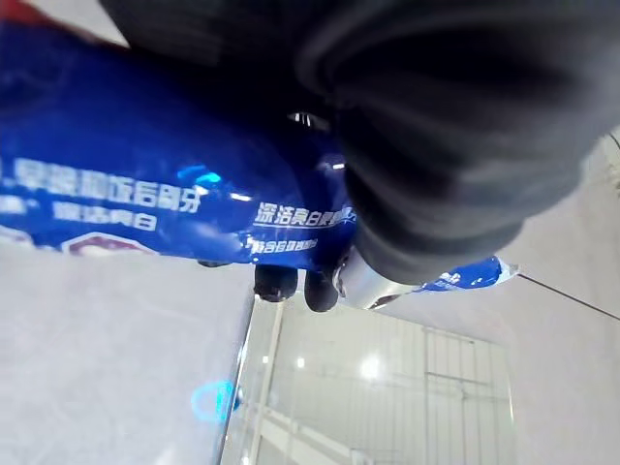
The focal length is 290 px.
Estimate the camera's range to the tube at (165, 208). (Unit: millimetres)
80 mm
Estimate the camera's range to the spot at (408, 418). (Unit: millimetres)
459 mm
Estimate the camera's range to the spot at (183, 409). (Unit: millimetres)
334 mm
Estimate the camera's range to the spot at (517, 209). (Unit: millimetres)
62 mm
Estimate the camera's range to the spot at (199, 182). (Unit: millimetres)
79 mm
Estimate the camera's range to the spot at (544, 221). (Unit: millimetres)
742 mm
need distance the spot at (87, 119) to the tube at (165, 208)
(Unit: millimetres)
25 mm
Measure the spot at (183, 409) to the spot at (22, 241), straight line. (Unit: millimetres)
333 mm
